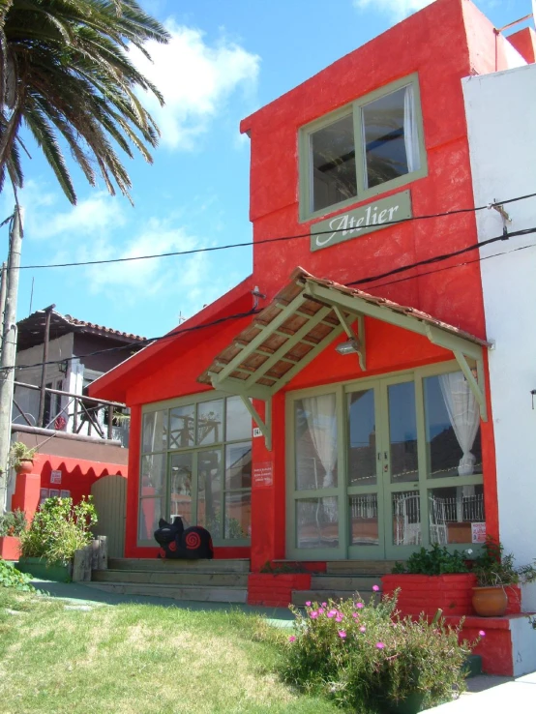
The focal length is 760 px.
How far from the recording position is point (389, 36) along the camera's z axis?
10703 mm

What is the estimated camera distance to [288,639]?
21.5 ft

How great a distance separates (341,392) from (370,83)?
442cm

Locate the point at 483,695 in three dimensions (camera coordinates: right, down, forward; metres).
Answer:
(1.66, 2.60, 5.82)

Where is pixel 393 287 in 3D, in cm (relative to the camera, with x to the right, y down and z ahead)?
(165, -91, 992)

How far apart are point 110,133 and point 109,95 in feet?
2.49

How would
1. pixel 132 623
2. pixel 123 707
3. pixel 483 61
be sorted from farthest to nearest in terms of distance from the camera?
pixel 483 61 → pixel 132 623 → pixel 123 707

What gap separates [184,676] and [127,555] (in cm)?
807

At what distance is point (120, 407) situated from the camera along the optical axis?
21.3 m

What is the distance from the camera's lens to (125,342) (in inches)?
848

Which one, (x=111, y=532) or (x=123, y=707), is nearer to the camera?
(x=123, y=707)

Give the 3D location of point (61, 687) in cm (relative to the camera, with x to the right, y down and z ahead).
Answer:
(-151, 241, 551)

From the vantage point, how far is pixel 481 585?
763cm

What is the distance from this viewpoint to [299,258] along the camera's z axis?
1123 centimetres

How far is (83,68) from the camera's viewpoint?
40.0 ft

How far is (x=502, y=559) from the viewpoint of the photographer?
806 cm

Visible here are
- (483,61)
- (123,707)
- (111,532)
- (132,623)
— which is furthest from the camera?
(111,532)

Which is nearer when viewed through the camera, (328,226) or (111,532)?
(328,226)

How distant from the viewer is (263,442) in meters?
11.1

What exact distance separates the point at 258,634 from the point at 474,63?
753 cm

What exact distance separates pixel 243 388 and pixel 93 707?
5841 mm

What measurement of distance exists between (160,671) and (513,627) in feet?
10.8

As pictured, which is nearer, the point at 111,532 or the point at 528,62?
the point at 528,62
